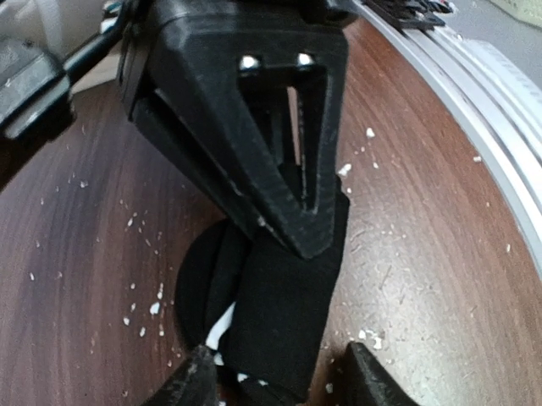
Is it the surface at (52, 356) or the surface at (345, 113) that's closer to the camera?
The surface at (52, 356)

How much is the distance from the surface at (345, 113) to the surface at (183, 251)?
0.122 metres

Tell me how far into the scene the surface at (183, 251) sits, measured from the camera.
0.124 metres

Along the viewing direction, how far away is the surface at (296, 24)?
0.072 metres

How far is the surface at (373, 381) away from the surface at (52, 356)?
0.143 metres

